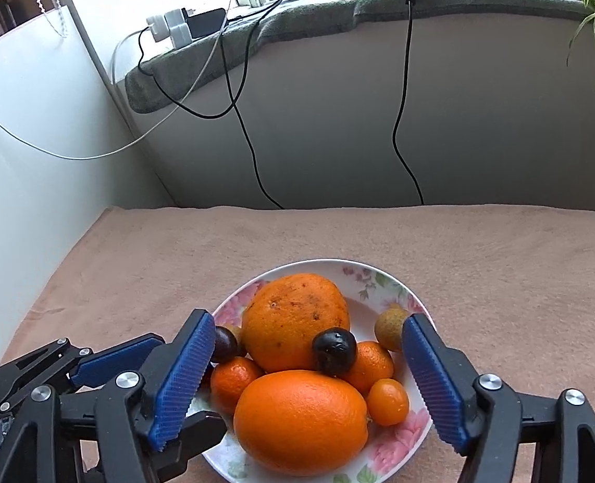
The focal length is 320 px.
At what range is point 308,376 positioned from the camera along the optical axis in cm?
16.5

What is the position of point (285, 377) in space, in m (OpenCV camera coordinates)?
(-0.007, 0.075, 0.166)

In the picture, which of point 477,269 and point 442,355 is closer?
point 442,355

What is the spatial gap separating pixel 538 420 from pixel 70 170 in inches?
24.43

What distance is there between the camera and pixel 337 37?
324 mm

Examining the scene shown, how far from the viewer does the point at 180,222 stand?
41.0 centimetres

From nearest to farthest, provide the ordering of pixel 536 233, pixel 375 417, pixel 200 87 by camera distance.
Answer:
pixel 375 417 < pixel 536 233 < pixel 200 87

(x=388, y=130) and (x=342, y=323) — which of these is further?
(x=388, y=130)

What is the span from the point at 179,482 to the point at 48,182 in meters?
0.480

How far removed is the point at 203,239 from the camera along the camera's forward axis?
0.369m

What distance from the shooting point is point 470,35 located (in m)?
0.266

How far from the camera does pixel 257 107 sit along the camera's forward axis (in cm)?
42.7

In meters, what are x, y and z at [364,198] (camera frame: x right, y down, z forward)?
(0.103, -0.067, 0.483)

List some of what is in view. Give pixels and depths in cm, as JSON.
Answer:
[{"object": "floral plate", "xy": [390, 459], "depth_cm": 14.2}]

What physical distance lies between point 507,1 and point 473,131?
180 mm

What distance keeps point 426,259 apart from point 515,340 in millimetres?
104

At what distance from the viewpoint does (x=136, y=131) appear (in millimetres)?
550

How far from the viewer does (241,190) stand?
0.564 meters
